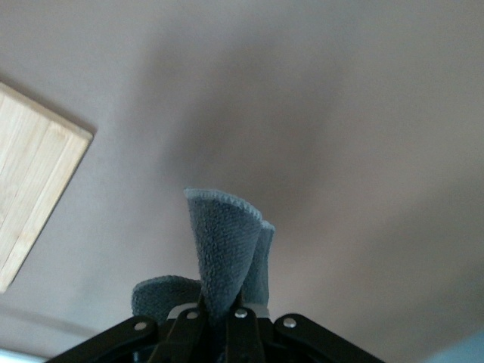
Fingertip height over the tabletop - 213 millimetres.
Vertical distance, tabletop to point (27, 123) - 16 millimetres.
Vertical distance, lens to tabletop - 317 millimetres.
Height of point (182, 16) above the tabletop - 0 millimetres.
